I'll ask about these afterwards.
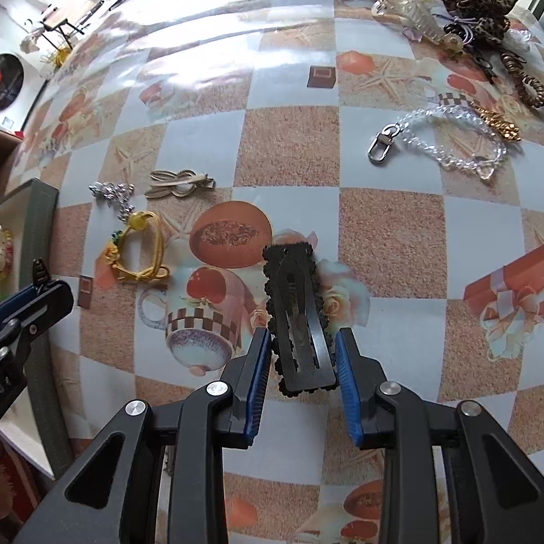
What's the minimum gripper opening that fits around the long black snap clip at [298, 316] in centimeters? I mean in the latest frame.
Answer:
About 2.5 cm, judging by the image.
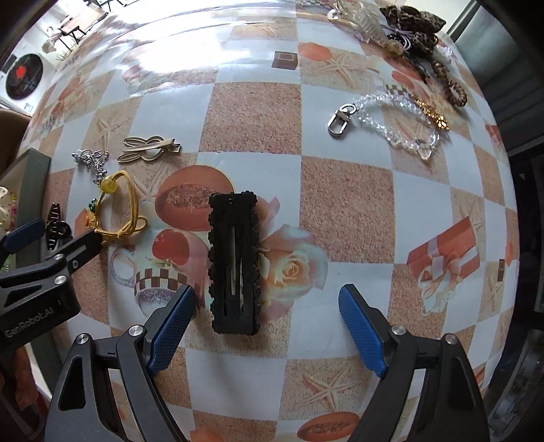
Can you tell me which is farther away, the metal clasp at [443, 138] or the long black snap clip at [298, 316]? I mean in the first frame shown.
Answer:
Looks like the metal clasp.
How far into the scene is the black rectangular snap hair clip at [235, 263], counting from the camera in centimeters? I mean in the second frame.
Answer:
I'd say 11.4 cm.
